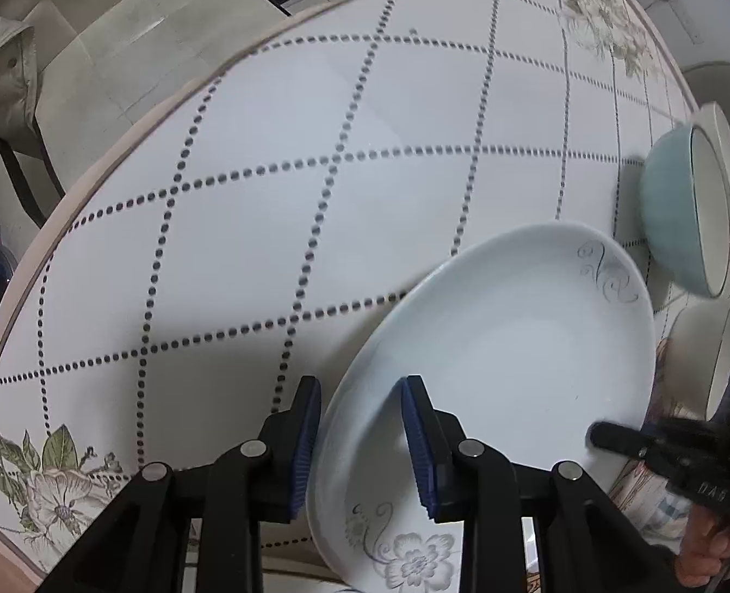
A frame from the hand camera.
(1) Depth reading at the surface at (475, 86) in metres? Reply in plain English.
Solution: Looking through the camera, the surface at (475, 86) is about 0.117 m away.
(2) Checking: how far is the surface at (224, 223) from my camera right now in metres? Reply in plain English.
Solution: The picture puts the surface at (224, 223) at a depth of 0.102 m.
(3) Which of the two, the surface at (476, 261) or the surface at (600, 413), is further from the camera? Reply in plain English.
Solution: Ranking the surface at (476, 261) and the surface at (600, 413) by depth, the farther comes out as the surface at (600, 413).
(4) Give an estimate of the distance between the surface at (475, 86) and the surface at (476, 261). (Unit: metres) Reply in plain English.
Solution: A straight line from the surface at (475, 86) to the surface at (476, 261) would be 0.079 m long.
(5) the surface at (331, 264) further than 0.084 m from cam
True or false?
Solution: true
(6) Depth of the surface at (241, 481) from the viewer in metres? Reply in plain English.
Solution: The distance from the camera to the surface at (241, 481) is 0.059 m.
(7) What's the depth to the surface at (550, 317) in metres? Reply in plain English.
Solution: From the lens, the surface at (550, 317) is about 0.139 m away.
